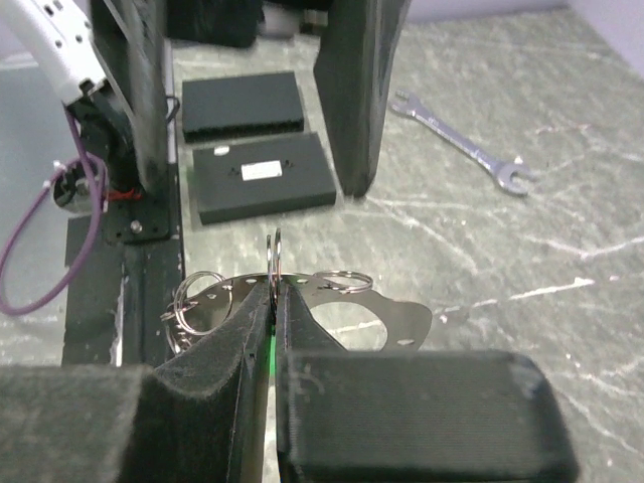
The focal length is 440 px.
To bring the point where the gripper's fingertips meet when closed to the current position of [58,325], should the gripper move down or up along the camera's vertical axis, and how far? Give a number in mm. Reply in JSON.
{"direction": "down", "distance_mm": 66}

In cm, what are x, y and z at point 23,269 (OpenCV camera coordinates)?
(-32.1, 3.0, 44.7)

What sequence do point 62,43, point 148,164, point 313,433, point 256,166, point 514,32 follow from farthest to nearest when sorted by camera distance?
1. point 514,32
2. point 256,166
3. point 62,43
4. point 148,164
5. point 313,433

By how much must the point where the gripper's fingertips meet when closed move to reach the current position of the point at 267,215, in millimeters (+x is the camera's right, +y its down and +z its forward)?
(-49, -48, 359)

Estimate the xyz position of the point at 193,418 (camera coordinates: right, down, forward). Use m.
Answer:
(-0.013, 0.018, 0.045)

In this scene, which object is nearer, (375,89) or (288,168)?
(375,89)

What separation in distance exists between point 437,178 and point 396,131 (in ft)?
0.306

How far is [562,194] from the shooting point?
55.1cm

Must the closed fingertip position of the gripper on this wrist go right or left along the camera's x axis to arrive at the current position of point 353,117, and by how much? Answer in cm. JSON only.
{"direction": "right", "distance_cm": 2.5}

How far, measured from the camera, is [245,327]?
0.330ft

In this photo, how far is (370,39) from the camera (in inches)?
4.94

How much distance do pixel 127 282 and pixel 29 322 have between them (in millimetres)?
100

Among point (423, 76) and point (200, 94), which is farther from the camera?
point (423, 76)

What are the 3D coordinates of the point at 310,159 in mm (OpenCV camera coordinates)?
(-15, -99, 528)

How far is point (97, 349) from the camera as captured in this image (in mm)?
406

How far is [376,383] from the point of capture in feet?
0.109

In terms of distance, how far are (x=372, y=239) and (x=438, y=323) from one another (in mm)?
115

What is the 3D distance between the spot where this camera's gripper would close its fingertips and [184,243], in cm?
36.1

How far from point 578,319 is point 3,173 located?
681 millimetres

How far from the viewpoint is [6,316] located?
0.418 m

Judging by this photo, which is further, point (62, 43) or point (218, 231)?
point (218, 231)

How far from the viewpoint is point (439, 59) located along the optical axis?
2.265ft

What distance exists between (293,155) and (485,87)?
32.9 centimetres

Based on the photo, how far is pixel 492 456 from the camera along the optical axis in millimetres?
30

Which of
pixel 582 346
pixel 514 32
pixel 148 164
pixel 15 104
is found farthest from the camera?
pixel 514 32

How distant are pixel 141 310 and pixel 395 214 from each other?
0.301 m

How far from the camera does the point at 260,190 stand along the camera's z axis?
19.61 inches
